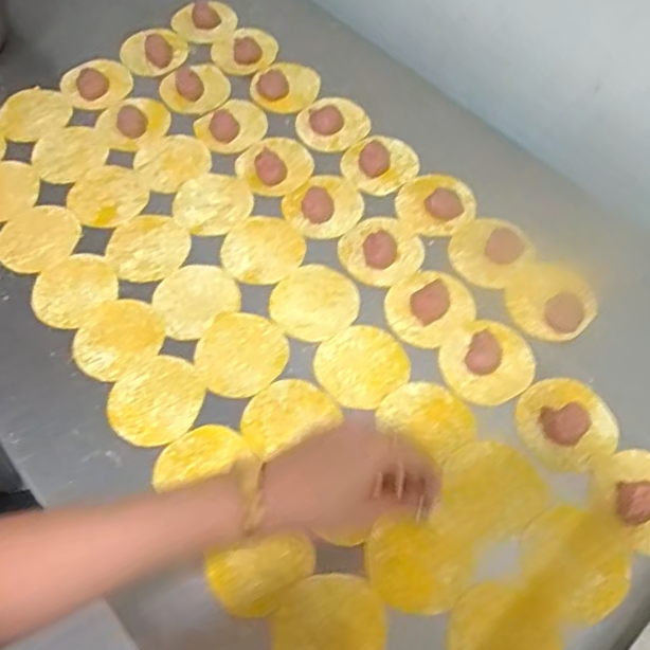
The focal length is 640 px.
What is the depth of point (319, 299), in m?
0.617
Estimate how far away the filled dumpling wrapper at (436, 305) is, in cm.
60.6
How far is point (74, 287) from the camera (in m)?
0.630
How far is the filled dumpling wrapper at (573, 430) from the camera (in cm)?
55.2
